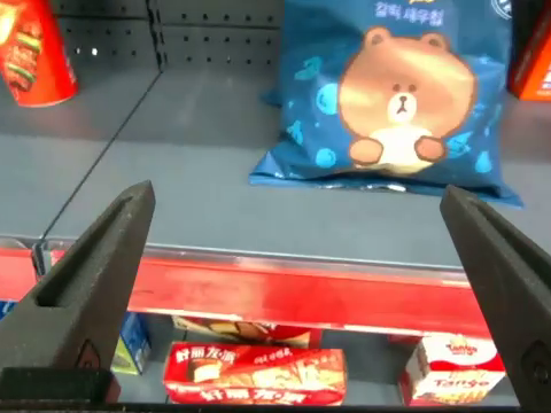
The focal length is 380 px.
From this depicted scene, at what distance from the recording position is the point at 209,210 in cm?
27.9

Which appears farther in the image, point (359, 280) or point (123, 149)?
point (123, 149)

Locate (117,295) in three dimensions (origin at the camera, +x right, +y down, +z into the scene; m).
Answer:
(-0.039, 0.022, 0.093)

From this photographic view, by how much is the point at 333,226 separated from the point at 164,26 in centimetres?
32.2

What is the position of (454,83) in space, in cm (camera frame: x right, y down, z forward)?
(11.3, -7.8, 23.7)

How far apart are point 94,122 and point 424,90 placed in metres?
0.303

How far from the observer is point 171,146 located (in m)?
0.338

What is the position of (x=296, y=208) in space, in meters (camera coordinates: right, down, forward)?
(0.016, 0.001, 0.282)

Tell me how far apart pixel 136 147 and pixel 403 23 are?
239 mm

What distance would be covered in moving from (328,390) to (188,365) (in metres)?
0.188

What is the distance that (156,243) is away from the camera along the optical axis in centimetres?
25.6

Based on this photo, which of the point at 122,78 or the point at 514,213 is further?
the point at 122,78

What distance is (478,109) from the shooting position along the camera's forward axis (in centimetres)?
24.3

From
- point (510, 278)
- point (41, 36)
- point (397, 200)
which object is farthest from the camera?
point (41, 36)

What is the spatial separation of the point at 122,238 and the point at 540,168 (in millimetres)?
355

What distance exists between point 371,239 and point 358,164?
0.055 m

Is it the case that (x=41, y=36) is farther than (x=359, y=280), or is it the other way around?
(x=41, y=36)

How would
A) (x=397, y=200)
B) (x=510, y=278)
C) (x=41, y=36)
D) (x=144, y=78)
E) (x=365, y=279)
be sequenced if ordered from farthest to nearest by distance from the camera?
1. (x=144, y=78)
2. (x=41, y=36)
3. (x=397, y=200)
4. (x=365, y=279)
5. (x=510, y=278)

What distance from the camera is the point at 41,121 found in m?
0.373

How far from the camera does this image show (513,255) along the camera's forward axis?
0.090 metres

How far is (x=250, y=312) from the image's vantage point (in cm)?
26.2

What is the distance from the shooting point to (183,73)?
442 millimetres

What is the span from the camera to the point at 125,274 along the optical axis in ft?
0.323
